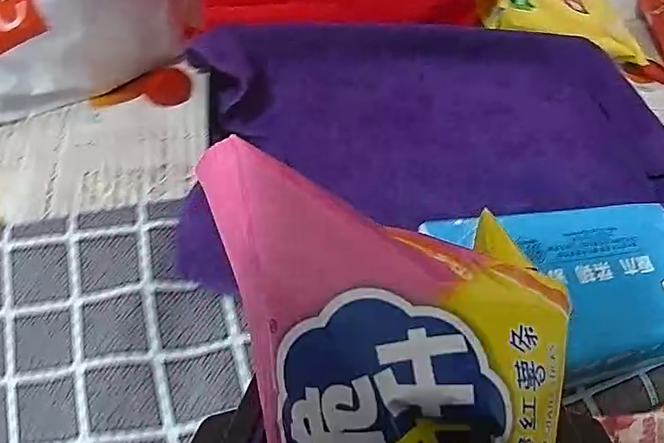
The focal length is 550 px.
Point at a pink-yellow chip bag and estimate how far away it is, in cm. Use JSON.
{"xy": [407, 359], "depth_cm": 7.4}
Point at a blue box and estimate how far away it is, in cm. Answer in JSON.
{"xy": [639, 295], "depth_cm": 25.3}
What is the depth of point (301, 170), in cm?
33.7
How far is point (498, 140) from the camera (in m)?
0.390
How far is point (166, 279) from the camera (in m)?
0.271
